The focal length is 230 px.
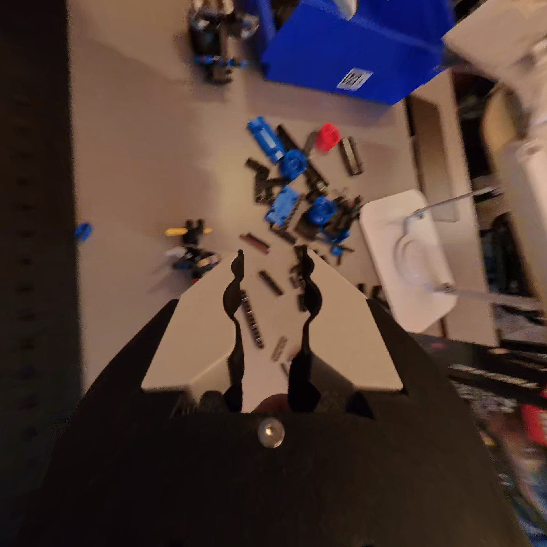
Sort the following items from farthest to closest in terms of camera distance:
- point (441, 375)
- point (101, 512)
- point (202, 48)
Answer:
point (202, 48), point (441, 375), point (101, 512)

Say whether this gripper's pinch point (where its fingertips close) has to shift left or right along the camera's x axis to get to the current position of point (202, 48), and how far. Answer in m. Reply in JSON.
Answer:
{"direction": "left", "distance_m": 0.079}

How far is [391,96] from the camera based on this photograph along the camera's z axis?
1.286ft

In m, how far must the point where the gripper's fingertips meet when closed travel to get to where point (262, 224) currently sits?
0.14

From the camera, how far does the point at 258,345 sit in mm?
261

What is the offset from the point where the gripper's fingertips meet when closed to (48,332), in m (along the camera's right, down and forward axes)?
(-0.175, 0.061, 0.025)

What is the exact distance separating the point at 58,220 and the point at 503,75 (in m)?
0.42

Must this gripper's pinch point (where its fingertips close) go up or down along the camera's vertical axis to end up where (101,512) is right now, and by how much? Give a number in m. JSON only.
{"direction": "down", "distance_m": 0.055}

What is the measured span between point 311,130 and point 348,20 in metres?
0.11

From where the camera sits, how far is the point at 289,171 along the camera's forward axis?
290 millimetres

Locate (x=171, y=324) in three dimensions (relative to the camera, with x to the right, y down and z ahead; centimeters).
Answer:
(-3.6, 1.8, 8.0)

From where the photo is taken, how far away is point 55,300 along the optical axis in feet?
0.60

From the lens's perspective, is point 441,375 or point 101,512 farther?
point 441,375

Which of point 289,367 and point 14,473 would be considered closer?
point 14,473

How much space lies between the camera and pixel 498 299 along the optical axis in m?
0.30

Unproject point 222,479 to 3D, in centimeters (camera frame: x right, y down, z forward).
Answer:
(-1.0, 3.8, 4.3)

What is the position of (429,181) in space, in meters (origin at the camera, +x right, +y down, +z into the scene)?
(0.299, -0.176, 0.440)

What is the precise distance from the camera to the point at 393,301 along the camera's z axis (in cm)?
35.8

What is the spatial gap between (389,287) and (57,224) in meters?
0.40

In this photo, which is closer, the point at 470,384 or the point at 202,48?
the point at 470,384

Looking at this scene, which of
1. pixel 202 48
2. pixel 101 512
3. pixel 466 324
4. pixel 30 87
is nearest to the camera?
pixel 101 512

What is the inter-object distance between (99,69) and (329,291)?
0.32m

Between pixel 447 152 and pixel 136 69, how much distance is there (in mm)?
561

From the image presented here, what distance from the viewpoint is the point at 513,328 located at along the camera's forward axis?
5.872 feet

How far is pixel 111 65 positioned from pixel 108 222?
0.538 ft

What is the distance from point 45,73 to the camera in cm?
19.7

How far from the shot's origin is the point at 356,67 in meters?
0.31
